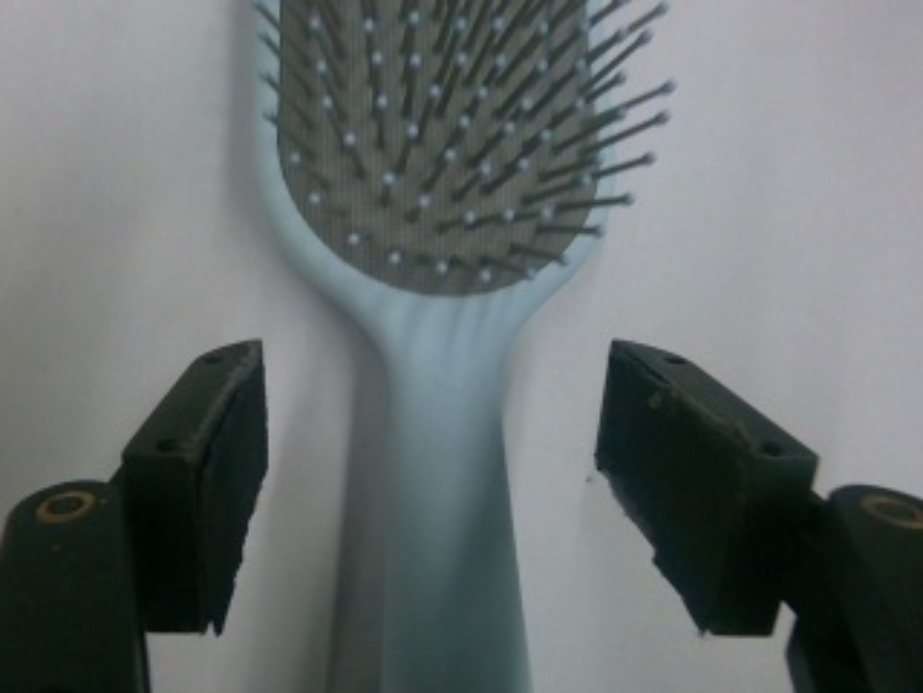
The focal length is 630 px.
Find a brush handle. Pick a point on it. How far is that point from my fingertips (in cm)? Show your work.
Where the fingertips would meet: at (433, 387), depth ~ 11.4 cm
Brush handle: at (454, 625), depth ~ 8.7 cm
Ahead = object depth - fingertip depth = 8.7 - 11.4 = -2.7 cm
Right of the fingertips ~ 0.1 cm
Down from the fingertips ~ 3.1 cm
Distance = sqrt(ahead**2 + right**2 + down**2) = sqrt((-2.7)**2 + 0.1**2 + 3.1**2) = 4.1 cm
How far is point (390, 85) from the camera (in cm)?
10.0
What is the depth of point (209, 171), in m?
0.131
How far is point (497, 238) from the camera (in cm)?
10.0
